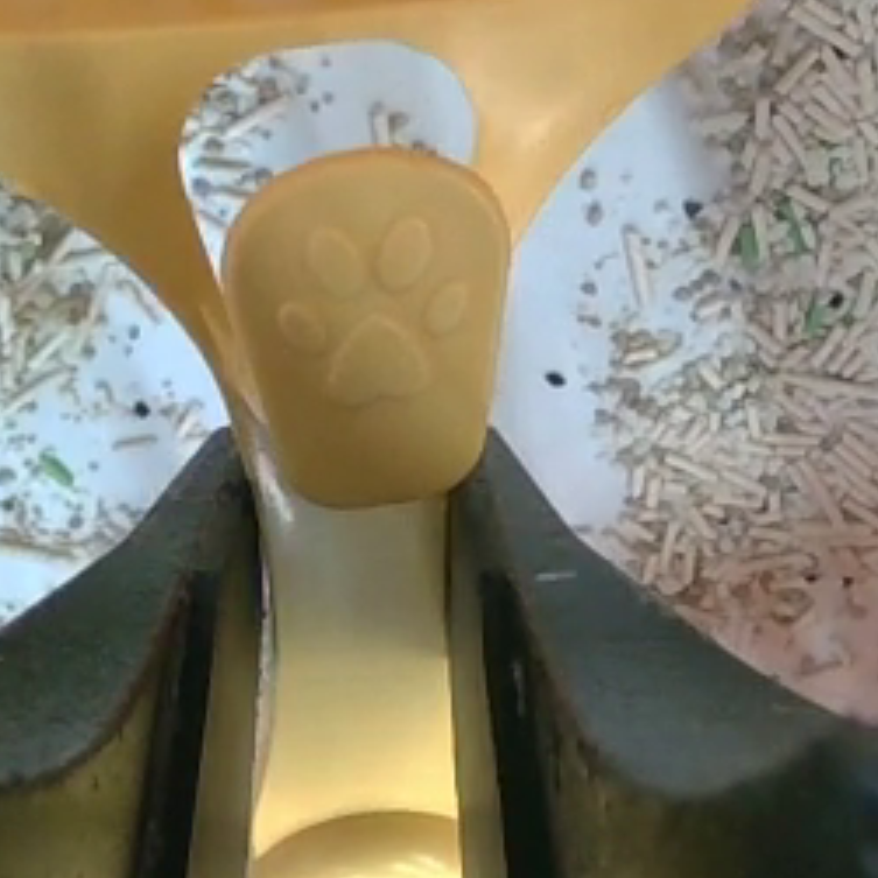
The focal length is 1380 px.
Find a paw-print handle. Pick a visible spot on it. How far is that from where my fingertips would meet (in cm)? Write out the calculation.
Where the fingertips would meet: pixel (354, 466), depth ≈ 14.9 cm
Paw-print handle: pixel (365, 267), depth ≈ 11.4 cm
Ahead = object depth − fingertip depth = 11.4 − 14.9 = -3.5 cm
Right of the fingertips ≈ 0.2 cm
Down from the fingertips ≈ -2.1 cm
Distance = √(ahead² + right² + down²) = √((-3.5)² + 0.2² + (-2.1)²) = 4.1 cm
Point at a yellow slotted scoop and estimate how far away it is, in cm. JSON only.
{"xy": [29, 12], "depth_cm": 10.6}
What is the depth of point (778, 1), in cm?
17.9
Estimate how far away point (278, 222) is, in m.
0.11
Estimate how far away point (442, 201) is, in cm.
11.1
